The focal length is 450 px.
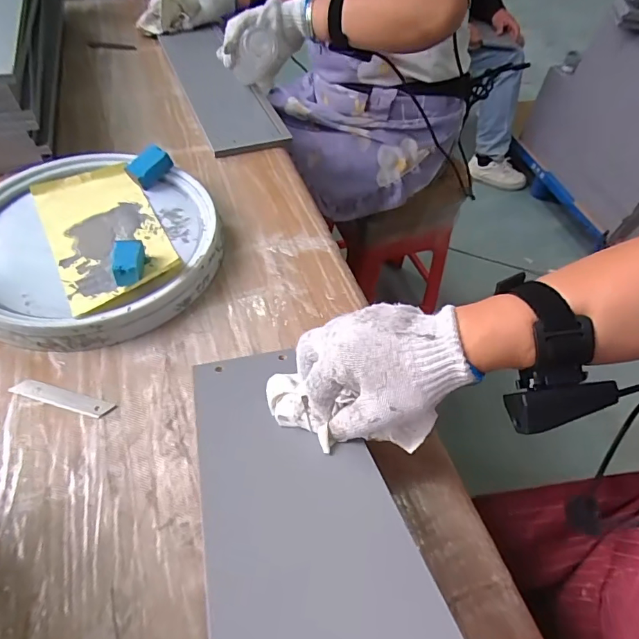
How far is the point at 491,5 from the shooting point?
6.388ft

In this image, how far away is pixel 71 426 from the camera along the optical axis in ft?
1.401

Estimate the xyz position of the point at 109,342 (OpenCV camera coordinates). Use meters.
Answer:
(-0.221, 0.024, 0.477)

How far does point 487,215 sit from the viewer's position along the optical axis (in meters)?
2.027

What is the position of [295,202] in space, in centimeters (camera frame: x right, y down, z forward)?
(-3.4, -16.7, 64.6)

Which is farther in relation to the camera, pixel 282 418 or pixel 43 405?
pixel 43 405

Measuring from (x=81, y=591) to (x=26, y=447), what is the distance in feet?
0.463

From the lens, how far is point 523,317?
0.973 ft

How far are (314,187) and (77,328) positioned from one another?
1.753 feet

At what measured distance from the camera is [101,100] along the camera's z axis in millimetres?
807

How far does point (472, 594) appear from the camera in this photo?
36.0 cm

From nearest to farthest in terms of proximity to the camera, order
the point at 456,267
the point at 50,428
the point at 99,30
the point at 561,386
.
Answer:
the point at 561,386 → the point at 50,428 → the point at 99,30 → the point at 456,267

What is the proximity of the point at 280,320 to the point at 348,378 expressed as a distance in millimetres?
209

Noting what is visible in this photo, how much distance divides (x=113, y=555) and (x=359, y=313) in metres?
0.275

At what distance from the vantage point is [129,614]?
1.115ft

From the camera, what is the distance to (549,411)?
0.314 m

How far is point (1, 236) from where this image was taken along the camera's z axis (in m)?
0.540

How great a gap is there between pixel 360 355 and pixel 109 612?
26.9cm

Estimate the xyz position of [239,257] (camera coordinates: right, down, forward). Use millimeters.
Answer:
(-102, -79, 578)

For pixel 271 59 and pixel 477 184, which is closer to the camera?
pixel 271 59

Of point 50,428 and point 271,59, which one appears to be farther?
point 271,59

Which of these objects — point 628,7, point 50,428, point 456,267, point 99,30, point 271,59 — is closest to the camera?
point 50,428

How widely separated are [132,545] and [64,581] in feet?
0.168
